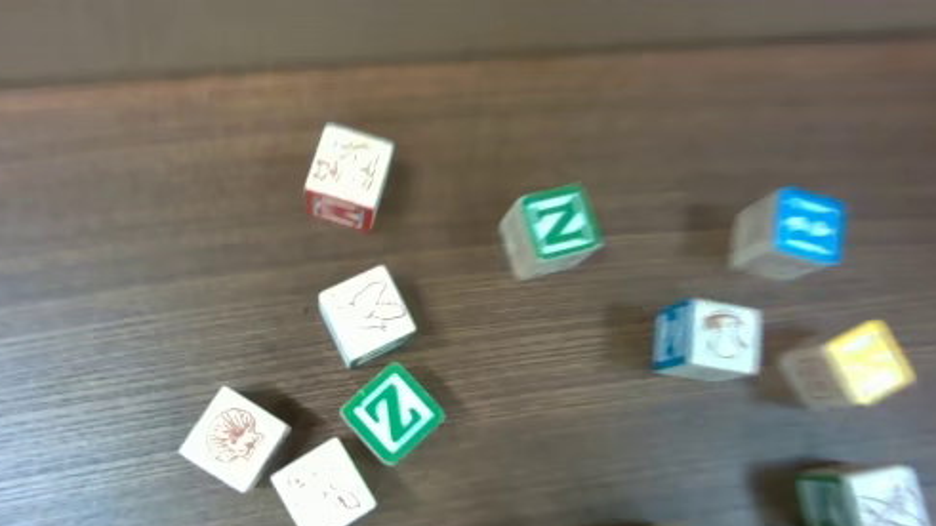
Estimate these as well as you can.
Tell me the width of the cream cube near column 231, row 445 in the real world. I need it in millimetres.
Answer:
Best guess: 29 millimetres.
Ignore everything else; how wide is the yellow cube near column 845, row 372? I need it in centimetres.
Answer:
Somewhere near 3.0 centimetres.
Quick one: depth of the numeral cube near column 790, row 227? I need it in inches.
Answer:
Its depth is about 10.5 inches.
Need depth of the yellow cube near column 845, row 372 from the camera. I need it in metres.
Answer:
0.260 metres, roughly.
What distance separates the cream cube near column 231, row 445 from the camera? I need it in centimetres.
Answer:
Depth: 23.2 centimetres.
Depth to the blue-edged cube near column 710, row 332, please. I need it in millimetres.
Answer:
Depth: 258 millimetres.
